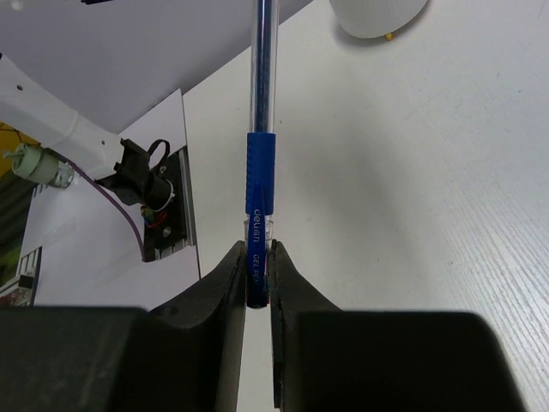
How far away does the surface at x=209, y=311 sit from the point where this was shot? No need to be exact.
around 0.07 metres
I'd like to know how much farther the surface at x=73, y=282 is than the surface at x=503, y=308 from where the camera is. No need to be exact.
around 0.40 metres
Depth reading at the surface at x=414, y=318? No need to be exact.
around 0.03 metres
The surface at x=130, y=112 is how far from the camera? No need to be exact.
around 0.82 metres
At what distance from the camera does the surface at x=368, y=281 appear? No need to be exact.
around 0.40 metres
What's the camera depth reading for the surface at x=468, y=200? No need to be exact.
around 0.38 metres
